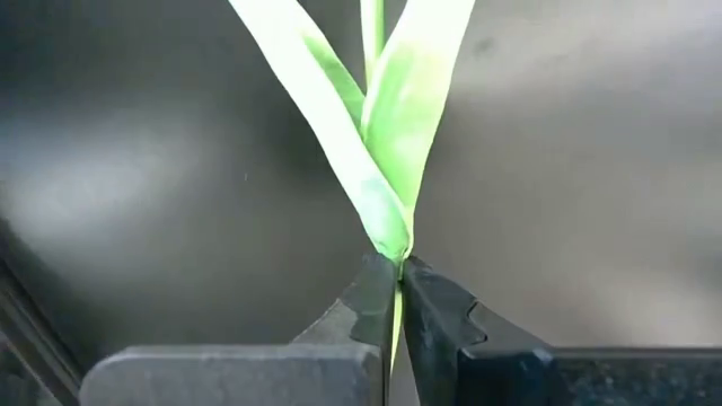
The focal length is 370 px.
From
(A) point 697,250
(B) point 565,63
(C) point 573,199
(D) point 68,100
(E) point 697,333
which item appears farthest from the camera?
(E) point 697,333

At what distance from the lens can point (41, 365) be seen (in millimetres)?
157

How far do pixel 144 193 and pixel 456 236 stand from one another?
133 mm

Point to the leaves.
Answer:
(388,124)

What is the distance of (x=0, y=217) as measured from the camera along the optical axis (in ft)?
0.453

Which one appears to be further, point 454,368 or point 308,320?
point 308,320

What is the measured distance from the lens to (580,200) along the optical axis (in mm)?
173

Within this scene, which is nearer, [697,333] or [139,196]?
[139,196]

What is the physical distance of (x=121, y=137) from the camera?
0.135m

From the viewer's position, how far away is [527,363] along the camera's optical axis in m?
0.039

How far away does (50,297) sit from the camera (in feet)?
0.500

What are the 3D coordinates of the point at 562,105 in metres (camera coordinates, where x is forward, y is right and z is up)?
(0.155, 0.084, 0.043)

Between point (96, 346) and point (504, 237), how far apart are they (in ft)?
0.638

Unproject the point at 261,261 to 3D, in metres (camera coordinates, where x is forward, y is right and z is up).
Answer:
(0.160, -0.045, -0.024)

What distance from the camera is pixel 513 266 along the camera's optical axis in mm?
180

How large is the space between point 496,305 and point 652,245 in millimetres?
87

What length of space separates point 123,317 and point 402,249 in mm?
135

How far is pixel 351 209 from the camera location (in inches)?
6.21
